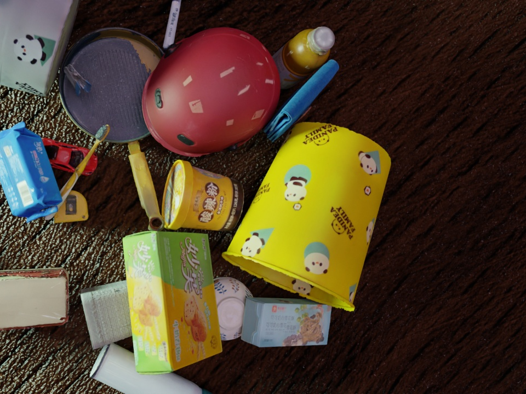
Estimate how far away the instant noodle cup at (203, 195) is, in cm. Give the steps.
Edges: (162, 197), (244, 197)
Actual span ≈ 14.0 cm
Span in pixels = 244 - 162 = 82 px
Focal length ≈ 500 px
Depth = focal length * actual span / span in pixels = 500 * 14.0 / 82 = 85.4 cm
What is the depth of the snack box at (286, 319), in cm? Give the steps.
Edges: (243, 321), (329, 325)
Actual span ≈ 15.3 cm
Span in pixels = sqrt((329 - 243)^2 + (325 - 321)^2) = 86 px
Depth = focal length * actual span / span in pixels = 500 * 15.3 / 86 = 89.0 cm
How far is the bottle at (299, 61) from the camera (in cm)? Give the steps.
Edges: (278, 72), (334, 34)
Actual span ≈ 11.5 cm
Span in pixels = sqrt((334 - 278)^2 + (72 - 34)^2) = 68 px
Depth = focal length * actual span / span in pixels = 500 * 11.5 / 68 = 84.6 cm
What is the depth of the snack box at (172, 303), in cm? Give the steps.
Edges: (162, 231), (177, 370)
Actual span ≈ 22.5 cm
Span in pixels = sqrt((177 - 162)^2 + (370 - 231)^2) = 140 px
Depth = focal length * actual span / span in pixels = 500 * 22.5 / 140 = 80.4 cm
